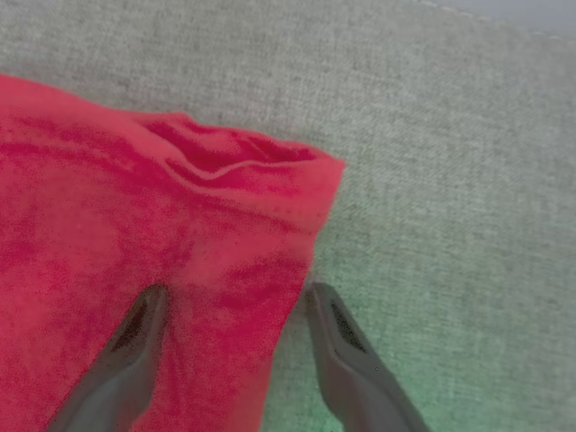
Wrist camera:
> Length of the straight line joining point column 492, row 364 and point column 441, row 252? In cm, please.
approx 4.0 cm
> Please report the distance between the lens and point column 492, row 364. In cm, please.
Looks like 13.7 cm.
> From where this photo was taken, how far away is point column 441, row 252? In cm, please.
Roughly 13.7 cm.
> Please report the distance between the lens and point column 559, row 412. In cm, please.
Its depth is about 14.1 cm.
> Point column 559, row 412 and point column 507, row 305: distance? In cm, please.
Roughly 3.9 cm.
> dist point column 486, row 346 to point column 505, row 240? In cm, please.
About 3.6 cm.
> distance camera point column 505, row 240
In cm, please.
Looks like 14.5 cm.
